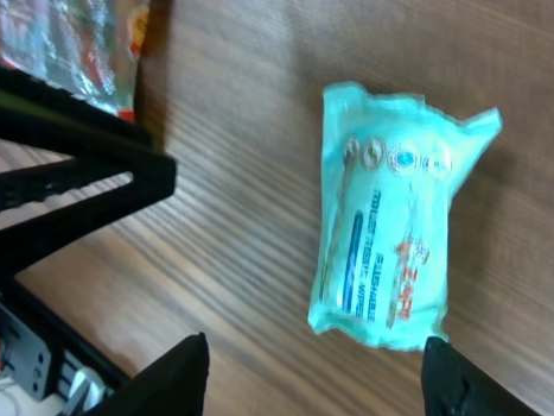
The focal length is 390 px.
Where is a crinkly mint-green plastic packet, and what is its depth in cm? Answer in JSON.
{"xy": [403, 152], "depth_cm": 16.4}
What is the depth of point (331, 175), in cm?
19.4
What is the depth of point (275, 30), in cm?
20.7
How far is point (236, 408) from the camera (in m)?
0.28
